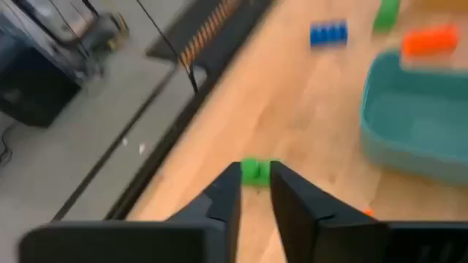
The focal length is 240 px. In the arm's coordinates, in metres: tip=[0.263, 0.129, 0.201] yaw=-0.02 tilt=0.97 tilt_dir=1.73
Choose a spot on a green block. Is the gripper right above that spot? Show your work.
Green block: pixel (254, 169)
Where the gripper would land: (292, 247)
Offset right in the image: about -0.034 m
Offset up in the image: about 0.087 m
Image right, in the arm's axes = (cos(yaw), sin(yaw)) = (cos(-0.02), sin(-0.02)) = (1.000, -0.020)
Image up, in the arm's axes = (-sin(yaw), cos(yaw)) = (0.020, 1.000)
Move = offset right * image right + offset up * image up = -0.034 * (1.000, -0.020) + 0.087 * (0.020, 1.000) = (-0.032, 0.088) m
New position = tip + move = (0.263, 0.129) + (-0.032, 0.088) = (0.231, 0.217) m
Length of the move = sqrt((-0.032)^2 + 0.088^2) = 0.094 m
Lined up (within 0.02 m)? 0.094 >= 0.02, so no
